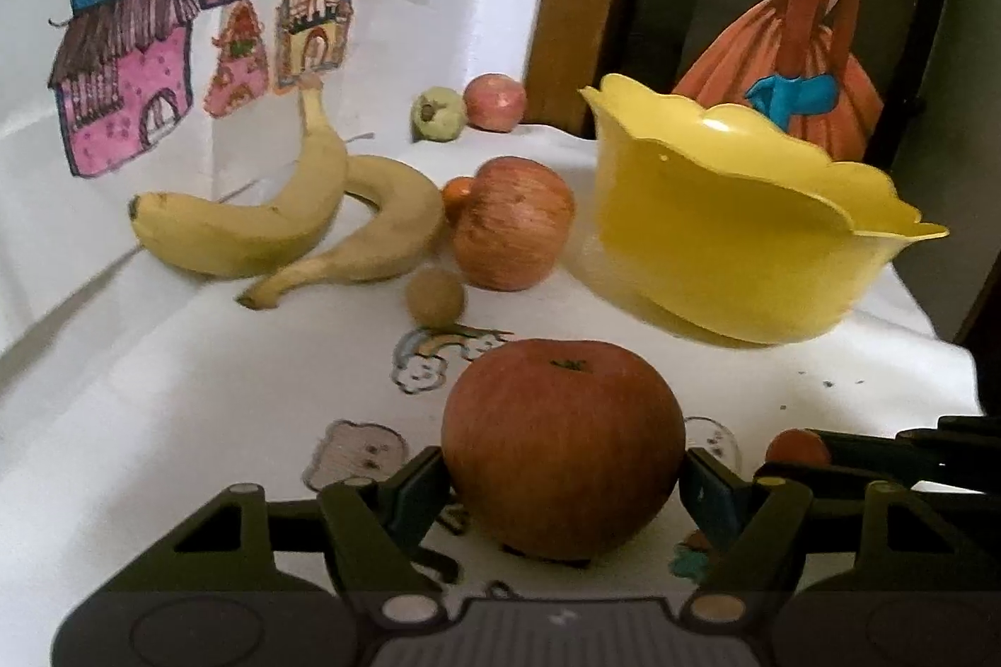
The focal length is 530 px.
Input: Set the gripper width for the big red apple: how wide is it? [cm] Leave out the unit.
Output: 6
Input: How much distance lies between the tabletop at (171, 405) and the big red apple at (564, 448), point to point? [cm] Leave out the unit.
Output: 15
